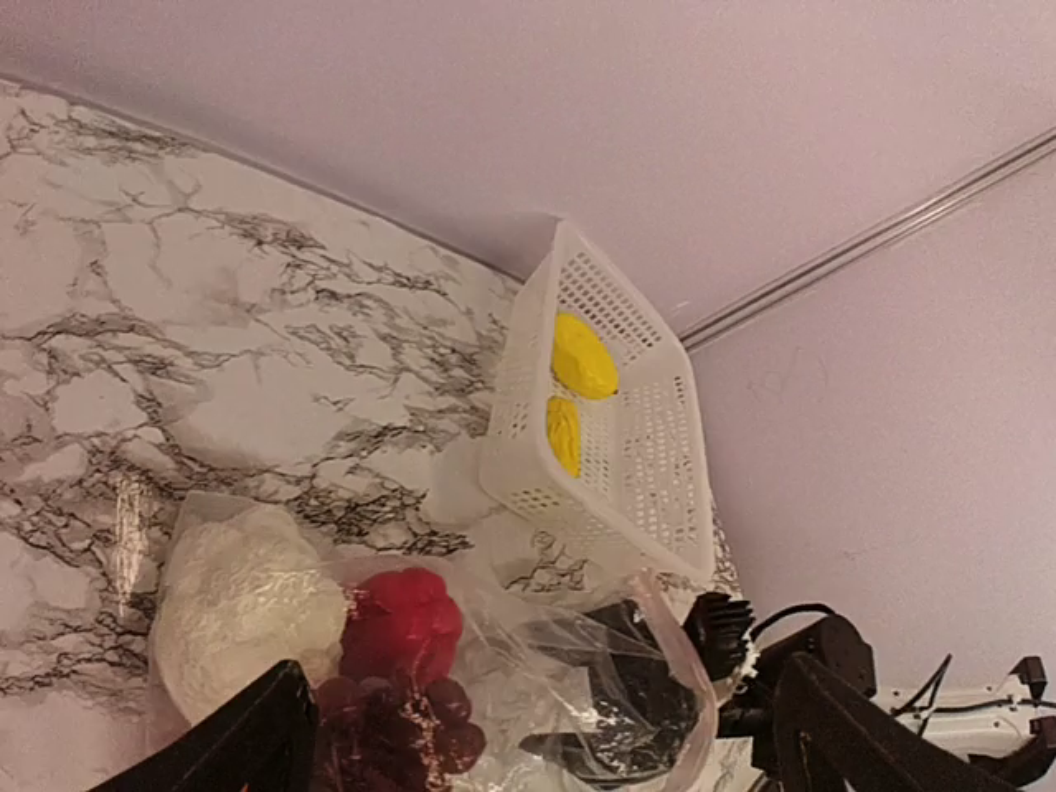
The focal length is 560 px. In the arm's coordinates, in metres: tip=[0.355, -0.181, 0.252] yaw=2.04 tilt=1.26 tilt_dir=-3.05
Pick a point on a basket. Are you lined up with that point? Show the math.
Basket: pixel (596, 515)
Going straight down, the gripper lands at: (192, 706)
Offset right in the picture ≈ 0.220 m
Offset up in the picture ≈ 0.168 m
Picture right, in the arm's axes = (cos(yaw), sin(yaw)) = (cos(2.04), sin(2.04)) = (-0.452, 0.892)
Picture up, in the arm's axes = (-sin(yaw), cos(yaw)) = (-0.892, -0.452)
Move = offset right × picture right + offset up × picture up = 0.220 × (-0.452, 0.892) + 0.168 × (-0.892, -0.452) = (-0.249, 0.120) m
Target = tip + move = (0.355, -0.181) + (-0.249, 0.120) = (0.106, -0.061) m
Distance to move = √((-0.249)² + 0.120²) = 0.276 m
Lined up (within 0.02 m)? 0.276 ≥ 0.02, so no
